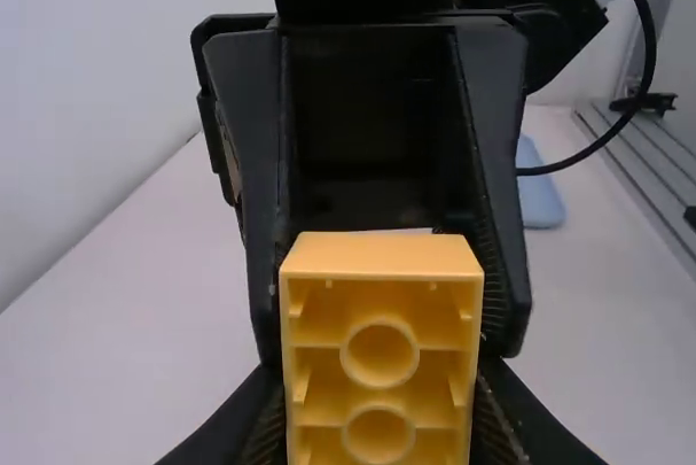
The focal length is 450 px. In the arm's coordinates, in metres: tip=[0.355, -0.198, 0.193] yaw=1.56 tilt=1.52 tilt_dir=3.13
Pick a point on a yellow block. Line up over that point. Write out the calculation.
Yellow block: at (382, 361)
Where the gripper would land: (379, 361)
Error right in the picture: about 0.001 m
Error up in the picture: about -0.012 m
Picture right, in the arm's axes = (cos(yaw), sin(yaw)) = (cos(1.56), sin(1.56)) = (0.011, 1.000)
Picture up, in the arm's axes = (-sin(yaw), cos(yaw)) = (-1.000, 0.011)
Move = error right * picture right + error up * picture up = 0.001 * (0.011, 1.000) + (-0.012) * (-1.000, 0.011) = (0.012, 0.001) m
Target = tip + move = (0.355, -0.198) + (0.012, 0.001) = (0.367, -0.197) m
Length of the move = sqrt(0.012^2 + 0.001^2) = 0.012 m
Lined up already (within 0.02 m)? 0.012 < 0.02, so yes
